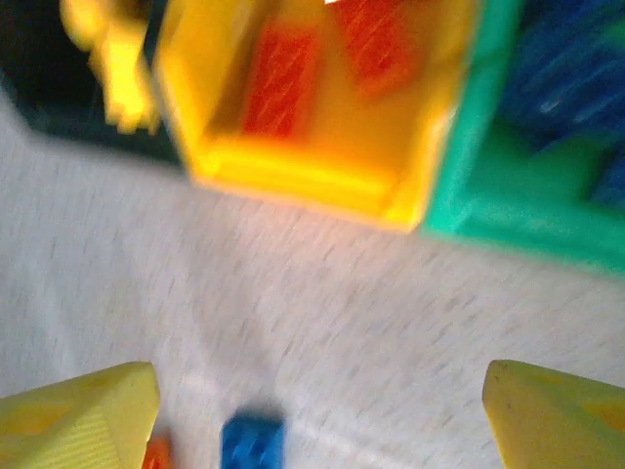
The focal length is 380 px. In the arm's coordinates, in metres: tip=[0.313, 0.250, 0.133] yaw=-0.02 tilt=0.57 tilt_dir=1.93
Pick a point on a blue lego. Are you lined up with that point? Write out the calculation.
Blue lego: at (252, 445)
Going straight down, the gripper lands at: (370, 315)
Gap right in the picture ≈ -0.064 m
Gap up in the picture ≈ -0.070 m
Picture right, in the arm's axes = (cos(yaw), sin(yaw)) = (cos(-0.02), sin(-0.02)) = (1.000, -0.020)
Picture up, in the arm's axes = (-sin(yaw), cos(yaw)) = (0.020, 1.000)
Move = gap right × picture right + gap up × picture up = -0.064 × (1.000, -0.020) + (-0.070) × (0.020, 1.000) = (-0.065, -0.069) m
Target = tip + move = (0.313, 0.250) + (-0.065, -0.069) = (0.248, 0.181) m
Distance to move = √((-0.065)² + (-0.069)²) = 0.095 m
Lined up (within 0.02 m)? 0.095 ≥ 0.02, so no
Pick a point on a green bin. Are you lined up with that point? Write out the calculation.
Green bin: at (508, 209)
Going straight down, the gripper lands at: (370, 315)
Gap right in the picture ≈ 0.062 m
Gap up in the picture ≈ 0.050 m
Picture right, in the arm's axes = (cos(yaw), sin(yaw)) = (cos(-0.02), sin(-0.02)) = (1.000, -0.020)
Picture up, in the arm's axes = (-sin(yaw), cos(yaw)) = (0.020, 1.000)
Move = gap right × picture right + gap up × picture up = 0.062 × (1.000, -0.020) + 0.050 × (0.020, 1.000) = (0.063, 0.049) m
Target = tip + move = (0.313, 0.250) + (0.063, 0.049) = (0.376, 0.299) m
Distance to move = √(0.063² + 0.049²) = 0.080 m
Lined up (within 0.02 m)? 0.080 ≥ 0.02, so no
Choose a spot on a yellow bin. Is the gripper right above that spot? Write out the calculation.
Yellow bin: at (304, 180)
Going straight down, the gripper lands at: (370, 315)
Gap right in the picture ≈ -0.026 m
Gap up in the picture ≈ 0.068 m
Picture right, in the arm's axes = (cos(yaw), sin(yaw)) = (cos(-0.02), sin(-0.02)) = (1.000, -0.020)
Picture up, in the arm's axes = (-sin(yaw), cos(yaw)) = (0.020, 1.000)
Move = gap right × picture right + gap up × picture up = -0.026 × (1.000, -0.020) + 0.068 × (0.020, 1.000) = (-0.025, 0.069) m
Target = tip + move = (0.313, 0.250) + (-0.025, 0.069) = (0.288, 0.319) m
Distance to move = √((-0.025)² + 0.069²) = 0.073 m
Lined up (within 0.02 m)? 0.073 ≥ 0.02, so no
